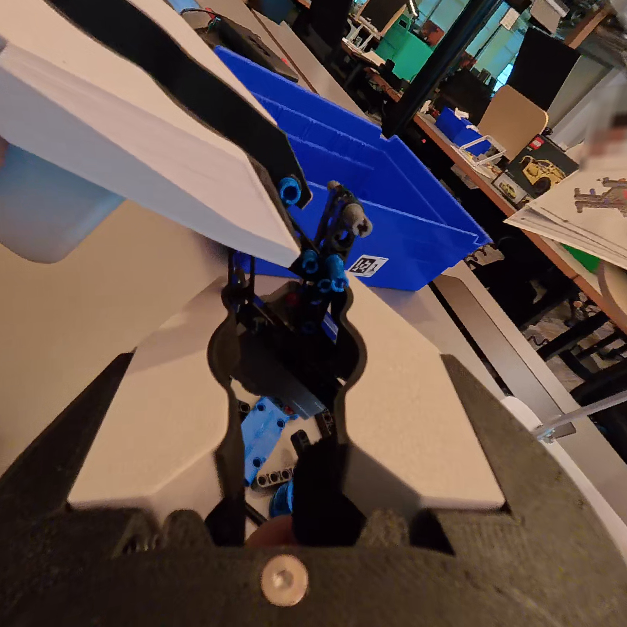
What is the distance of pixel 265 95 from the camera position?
0.41 m

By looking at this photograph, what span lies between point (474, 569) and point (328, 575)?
0.02 metres

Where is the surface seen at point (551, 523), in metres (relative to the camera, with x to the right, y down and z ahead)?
(0.036, 0.032, 0.063)

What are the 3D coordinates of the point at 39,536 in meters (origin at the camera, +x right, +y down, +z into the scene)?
(-0.040, 0.032, 0.055)

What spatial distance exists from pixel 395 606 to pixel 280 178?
105 millimetres

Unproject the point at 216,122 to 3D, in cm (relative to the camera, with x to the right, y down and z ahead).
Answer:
(-2.8, -5.4, 10.8)

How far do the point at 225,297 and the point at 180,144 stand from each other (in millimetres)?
48

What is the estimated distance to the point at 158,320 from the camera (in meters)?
0.25

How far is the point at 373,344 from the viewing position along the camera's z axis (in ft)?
0.32

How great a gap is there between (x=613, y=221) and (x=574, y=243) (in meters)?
0.03

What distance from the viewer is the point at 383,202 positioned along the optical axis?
1.800 feet

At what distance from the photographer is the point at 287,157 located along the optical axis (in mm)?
114

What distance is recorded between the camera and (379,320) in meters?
0.10

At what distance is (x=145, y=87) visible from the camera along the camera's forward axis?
0.07 meters

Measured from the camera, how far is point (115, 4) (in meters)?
0.09

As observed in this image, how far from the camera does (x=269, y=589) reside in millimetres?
49
